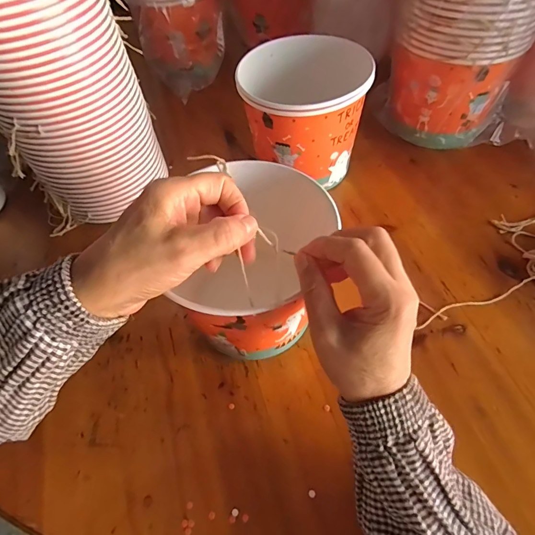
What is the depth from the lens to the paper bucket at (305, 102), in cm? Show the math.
Opposite edges: (326, 35), (326, 189)
Actual size parallel to the image plane ~ 20.5 cm
Size in the image = 189 - 35 = 154 px
Focal length ~ 370 px
Distance from the camera = focal length * actual size / size in the image = 370 * 20.5 / 154 = 49.3 cm
